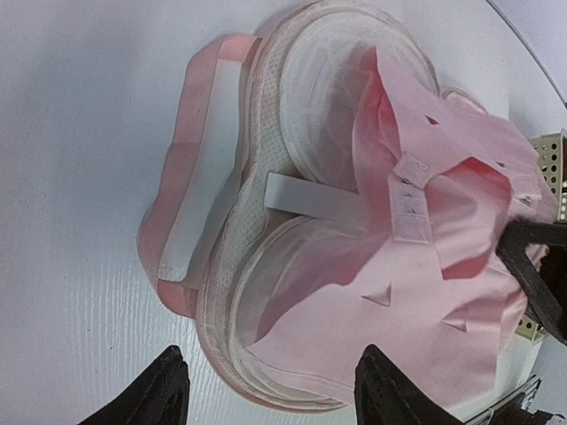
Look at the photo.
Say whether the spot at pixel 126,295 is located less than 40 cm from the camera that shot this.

Yes.

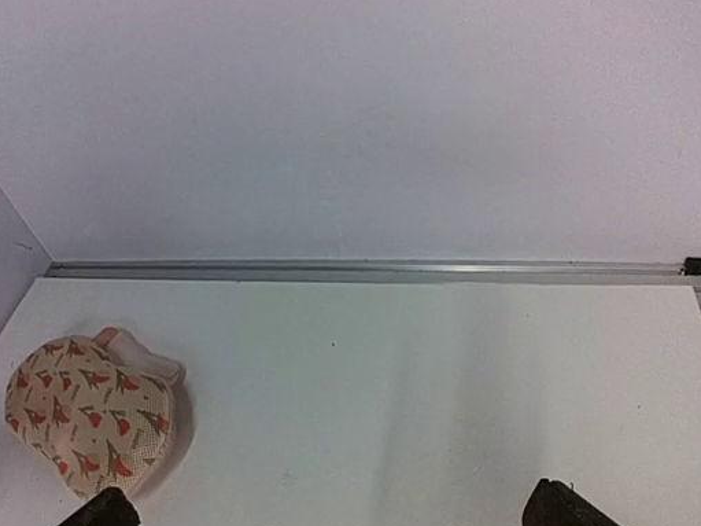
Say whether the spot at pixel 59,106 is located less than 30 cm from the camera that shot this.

No.

